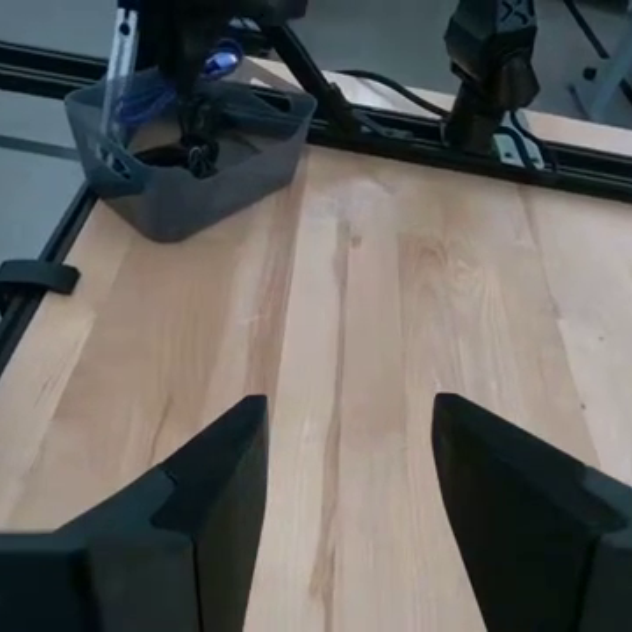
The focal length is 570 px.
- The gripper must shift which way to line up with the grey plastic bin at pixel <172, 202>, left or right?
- Left.
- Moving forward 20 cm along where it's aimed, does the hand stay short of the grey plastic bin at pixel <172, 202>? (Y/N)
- Y.
